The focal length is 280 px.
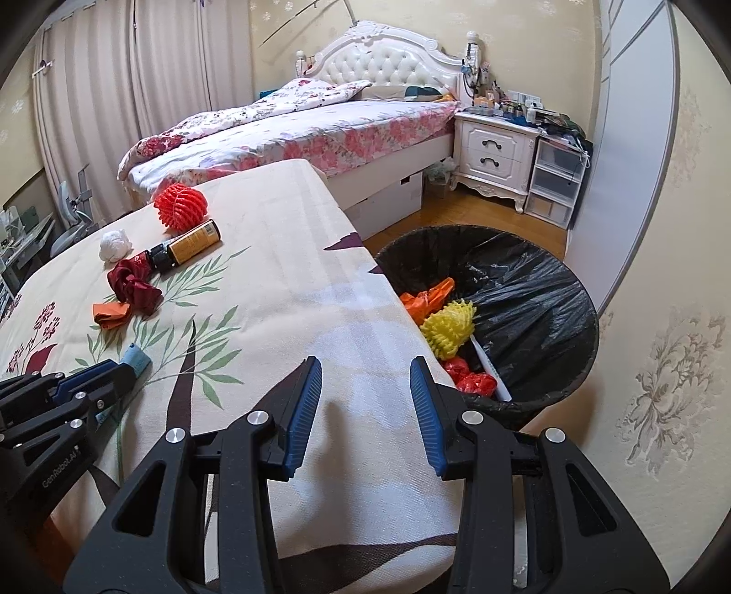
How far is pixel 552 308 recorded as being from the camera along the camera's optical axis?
0.943 feet

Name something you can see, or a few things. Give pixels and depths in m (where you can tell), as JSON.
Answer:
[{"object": "yellow foam net", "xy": [448, 327]}, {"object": "black-lined bin", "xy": [539, 293], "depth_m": 0.306}]

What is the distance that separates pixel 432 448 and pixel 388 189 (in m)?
1.35

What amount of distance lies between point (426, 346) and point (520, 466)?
0.09 metres

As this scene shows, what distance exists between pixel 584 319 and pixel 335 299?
273 mm

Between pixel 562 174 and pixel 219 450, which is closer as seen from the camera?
pixel 219 450

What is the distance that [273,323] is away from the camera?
0.550 ft

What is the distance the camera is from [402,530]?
0.274 feet

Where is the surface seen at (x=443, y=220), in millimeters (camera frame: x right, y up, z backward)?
(425, 411, -1491)

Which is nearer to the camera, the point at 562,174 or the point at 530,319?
the point at 530,319

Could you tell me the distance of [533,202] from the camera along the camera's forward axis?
4.931 feet

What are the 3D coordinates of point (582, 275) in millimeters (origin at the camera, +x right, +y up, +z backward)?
(646, 58, -664)

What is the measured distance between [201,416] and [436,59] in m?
2.37

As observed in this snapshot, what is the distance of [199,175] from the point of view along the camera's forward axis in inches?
21.58

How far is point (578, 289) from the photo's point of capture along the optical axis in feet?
0.89

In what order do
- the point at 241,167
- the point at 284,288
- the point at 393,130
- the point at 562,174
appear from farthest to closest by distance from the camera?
the point at 562,174 > the point at 393,130 > the point at 241,167 > the point at 284,288

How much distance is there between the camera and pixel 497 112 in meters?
1.42

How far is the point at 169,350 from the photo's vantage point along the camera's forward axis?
154 millimetres
